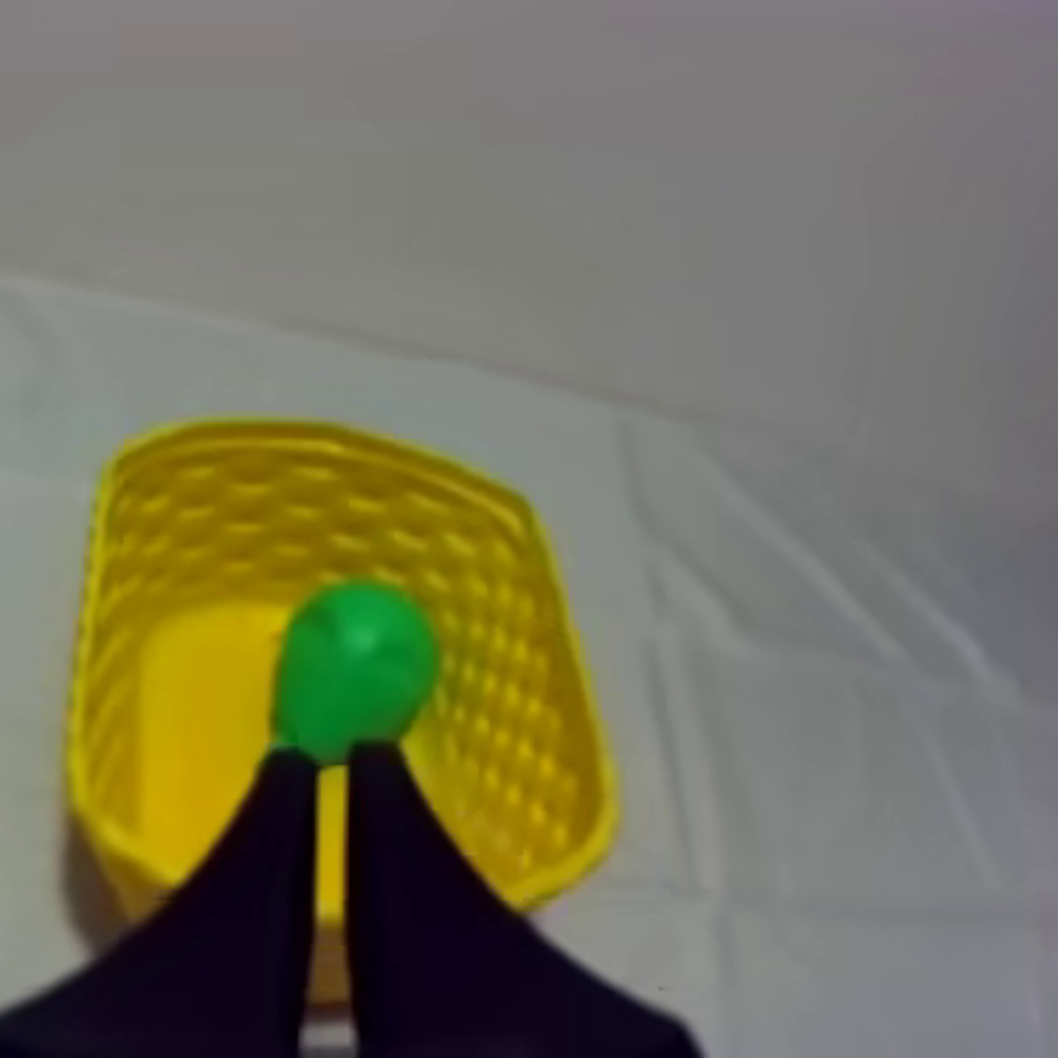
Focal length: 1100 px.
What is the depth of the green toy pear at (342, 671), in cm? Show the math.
Physical span: about 6.3 cm
Edges: (277, 669), (435, 676)
Span in pixels = sqrt((435 - 277)^2 + (676 - 669)^2) = 158 px
Depth = focal length * physical span / span in pixels = 1100 * 6.3 / 158 = 43.9 cm
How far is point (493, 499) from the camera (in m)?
0.445
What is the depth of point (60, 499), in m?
0.518
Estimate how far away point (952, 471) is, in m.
0.722
